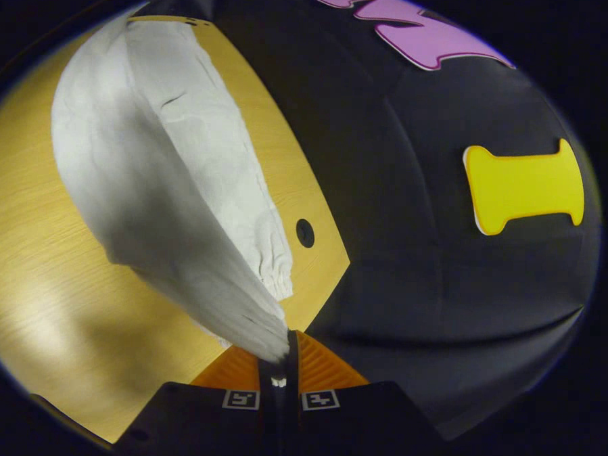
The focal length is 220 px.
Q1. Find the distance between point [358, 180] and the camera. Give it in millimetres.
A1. 407

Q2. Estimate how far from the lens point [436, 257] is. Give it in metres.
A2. 0.381

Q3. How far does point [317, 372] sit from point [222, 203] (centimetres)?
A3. 22.0

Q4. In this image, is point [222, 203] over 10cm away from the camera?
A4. yes

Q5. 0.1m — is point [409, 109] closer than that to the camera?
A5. no

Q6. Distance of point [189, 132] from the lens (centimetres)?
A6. 21.7

